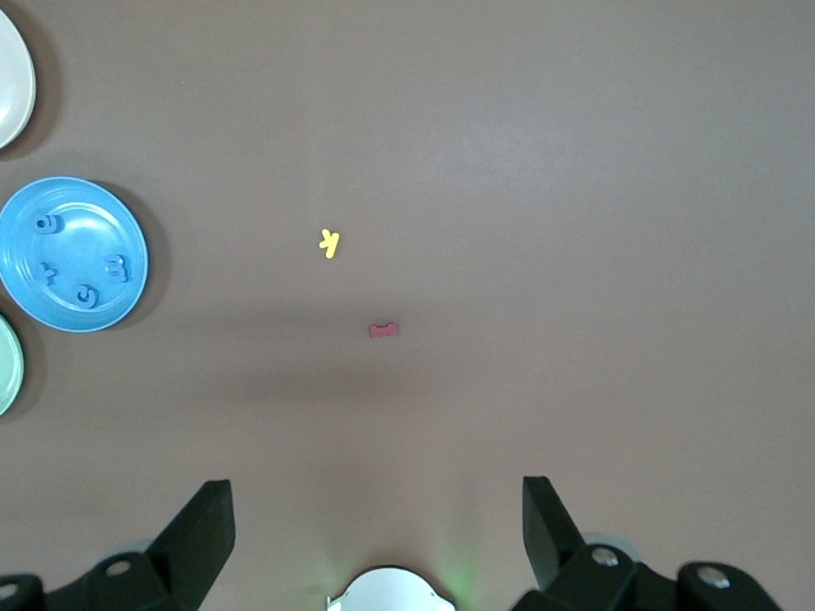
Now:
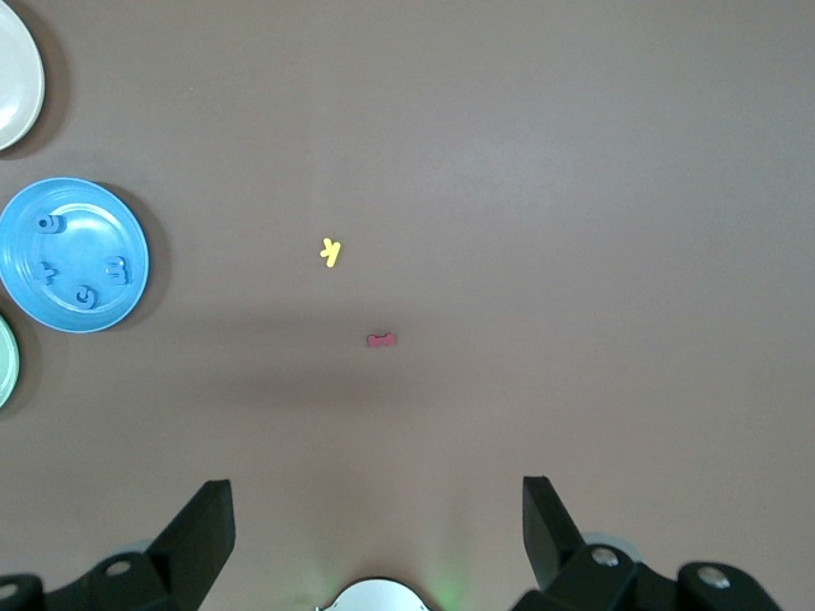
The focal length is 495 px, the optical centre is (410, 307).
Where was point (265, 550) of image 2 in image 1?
[275, 543]
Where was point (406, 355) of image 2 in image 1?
[409, 345]
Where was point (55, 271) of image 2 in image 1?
[55, 271]
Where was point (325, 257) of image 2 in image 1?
[324, 249]
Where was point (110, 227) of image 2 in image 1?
[108, 225]
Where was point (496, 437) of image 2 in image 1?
[501, 424]
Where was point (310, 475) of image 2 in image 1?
[316, 467]
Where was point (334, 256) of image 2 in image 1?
[333, 247]
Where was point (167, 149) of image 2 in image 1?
[162, 145]
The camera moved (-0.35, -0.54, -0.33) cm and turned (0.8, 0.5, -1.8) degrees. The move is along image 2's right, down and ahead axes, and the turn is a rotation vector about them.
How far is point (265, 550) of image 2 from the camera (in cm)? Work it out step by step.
In image 1: (275, 543)
Lens distortion: small
With the camera's turn undone = (275, 543) rotated by (-0.8, -0.5, 1.8) degrees = (262, 548)
Shift in x = 262 - 265 = -3 px, too small to triangulate
Estimated depth ≈ 71.2 cm
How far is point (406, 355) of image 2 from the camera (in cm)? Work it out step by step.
In image 1: (409, 345)
Lens distortion: small
With the camera's turn undone = (409, 345) rotated by (-0.8, -0.5, 1.8) degrees = (403, 352)
Shift in x = 403 - 406 = -3 px, too small to triangulate
Estimated depth ≈ 65.8 cm
